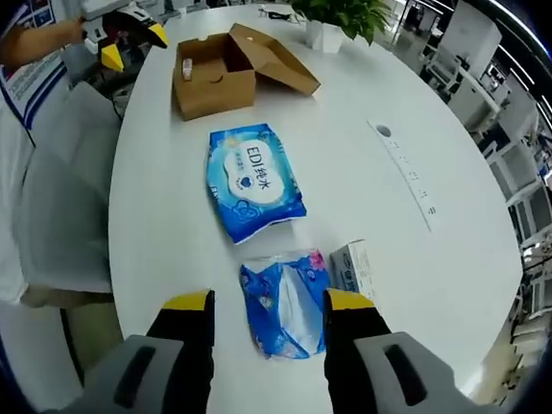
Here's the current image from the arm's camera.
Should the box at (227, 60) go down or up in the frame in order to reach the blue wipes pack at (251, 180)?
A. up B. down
B. down
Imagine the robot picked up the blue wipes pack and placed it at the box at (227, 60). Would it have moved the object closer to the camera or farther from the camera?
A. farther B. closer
A. farther
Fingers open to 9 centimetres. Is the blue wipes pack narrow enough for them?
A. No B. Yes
A. No
